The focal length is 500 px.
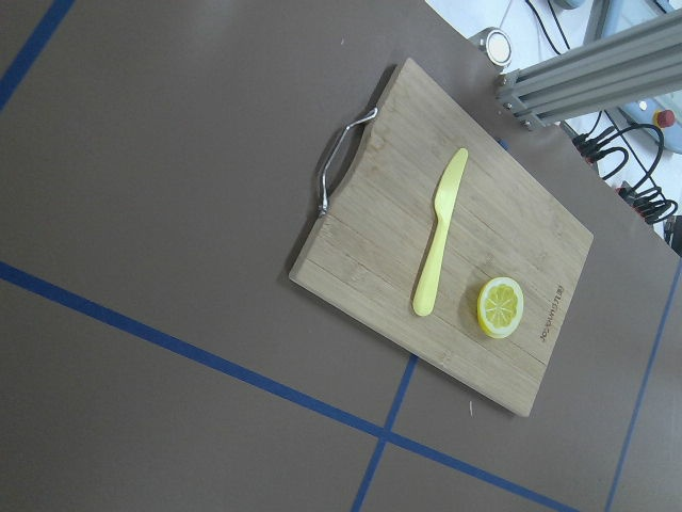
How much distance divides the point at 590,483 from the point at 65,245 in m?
0.662

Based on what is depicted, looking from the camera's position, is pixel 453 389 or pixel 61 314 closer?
pixel 61 314

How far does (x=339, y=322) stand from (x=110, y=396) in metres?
0.195

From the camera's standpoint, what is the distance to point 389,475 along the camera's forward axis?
482 mm

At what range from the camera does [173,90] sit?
0.379 meters

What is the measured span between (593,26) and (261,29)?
24.09 inches

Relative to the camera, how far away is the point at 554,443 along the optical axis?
60.1 centimetres

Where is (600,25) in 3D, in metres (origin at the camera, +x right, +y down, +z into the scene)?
(0.405, -0.366, 0.772)

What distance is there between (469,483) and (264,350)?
11.23 inches

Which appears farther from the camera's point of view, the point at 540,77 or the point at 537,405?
the point at 537,405

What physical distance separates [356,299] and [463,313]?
0.128m

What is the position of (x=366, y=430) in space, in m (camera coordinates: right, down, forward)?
(0.023, 0.162, 0.468)

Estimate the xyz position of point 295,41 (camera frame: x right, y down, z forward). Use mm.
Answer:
(-40, -188, 428)

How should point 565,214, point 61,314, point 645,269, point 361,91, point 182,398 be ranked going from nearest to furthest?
point 61,314, point 182,398, point 361,91, point 565,214, point 645,269

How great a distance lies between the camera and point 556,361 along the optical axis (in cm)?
60.2

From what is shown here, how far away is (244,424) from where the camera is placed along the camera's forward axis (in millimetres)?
409

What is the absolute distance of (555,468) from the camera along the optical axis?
60.2cm

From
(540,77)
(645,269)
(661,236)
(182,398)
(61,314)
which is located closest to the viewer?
(61,314)

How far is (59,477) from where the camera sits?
344mm

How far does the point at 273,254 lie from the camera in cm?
42.0

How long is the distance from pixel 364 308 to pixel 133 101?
0.251 meters

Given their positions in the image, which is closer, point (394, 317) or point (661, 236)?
point (394, 317)

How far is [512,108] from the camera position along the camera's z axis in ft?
1.782
